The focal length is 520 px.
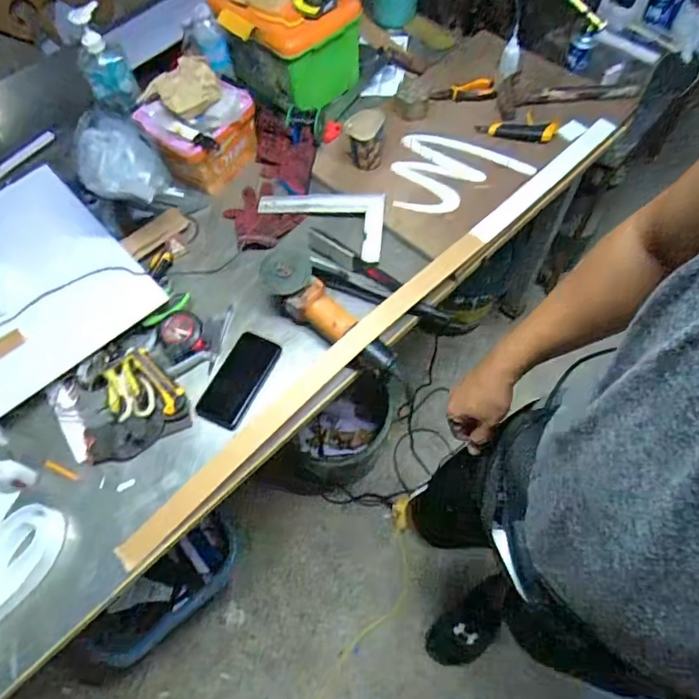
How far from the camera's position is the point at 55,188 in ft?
3.350

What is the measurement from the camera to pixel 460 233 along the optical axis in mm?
1043

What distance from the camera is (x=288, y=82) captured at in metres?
1.105

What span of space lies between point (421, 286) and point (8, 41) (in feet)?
5.730

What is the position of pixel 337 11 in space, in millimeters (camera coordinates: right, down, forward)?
(-24, -674, 1033)

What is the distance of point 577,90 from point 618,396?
0.985 m

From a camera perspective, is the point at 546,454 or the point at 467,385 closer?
the point at 546,454

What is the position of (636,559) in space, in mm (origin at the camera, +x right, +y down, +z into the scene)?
(204, 149, 369)

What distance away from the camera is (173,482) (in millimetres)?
799

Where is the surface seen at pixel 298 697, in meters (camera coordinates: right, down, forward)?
(-0.128, 0.870, 1.294)

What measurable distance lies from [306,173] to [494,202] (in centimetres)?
39.7

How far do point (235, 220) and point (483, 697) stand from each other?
49.43 inches

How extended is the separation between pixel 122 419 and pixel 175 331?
0.168 meters

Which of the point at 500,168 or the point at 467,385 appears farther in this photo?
the point at 500,168

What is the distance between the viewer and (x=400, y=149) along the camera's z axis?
1.072 m

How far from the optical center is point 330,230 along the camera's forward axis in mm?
1002

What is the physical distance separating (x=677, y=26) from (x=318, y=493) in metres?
1.588

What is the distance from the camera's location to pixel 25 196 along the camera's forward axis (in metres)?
1.007

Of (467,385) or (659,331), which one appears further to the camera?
(467,385)

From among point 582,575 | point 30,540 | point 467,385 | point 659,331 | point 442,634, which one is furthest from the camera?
point 442,634

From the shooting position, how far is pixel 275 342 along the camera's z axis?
0.919 meters

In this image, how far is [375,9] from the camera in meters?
1.325

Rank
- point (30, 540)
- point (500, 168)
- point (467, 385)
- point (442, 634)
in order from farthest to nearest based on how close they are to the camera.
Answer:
1. point (442, 634)
2. point (500, 168)
3. point (30, 540)
4. point (467, 385)
